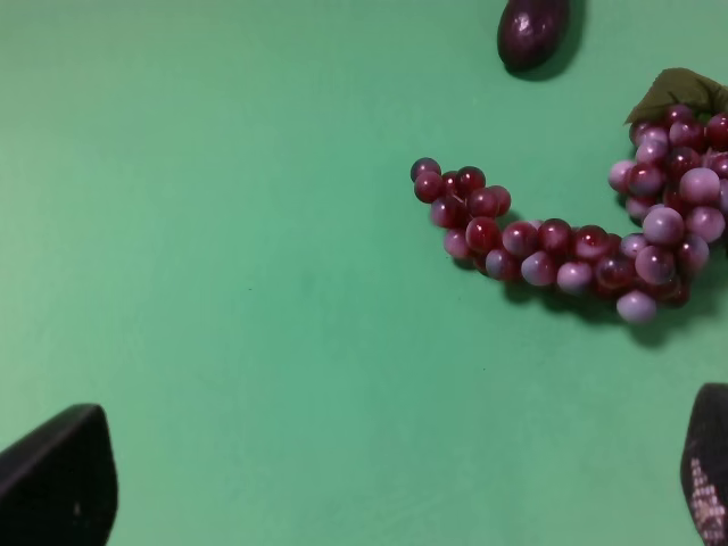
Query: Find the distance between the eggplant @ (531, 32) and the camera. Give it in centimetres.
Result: 42.4
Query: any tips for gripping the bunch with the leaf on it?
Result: grip gently, avoid crushing it
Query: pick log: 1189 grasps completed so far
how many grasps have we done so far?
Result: 1189 grasps
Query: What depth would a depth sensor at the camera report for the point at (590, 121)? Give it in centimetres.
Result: 42.0
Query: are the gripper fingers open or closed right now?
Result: open, spread wide apart
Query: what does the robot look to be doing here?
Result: It seems to be positioned over a green surface, possibly to pick up the fake produce.
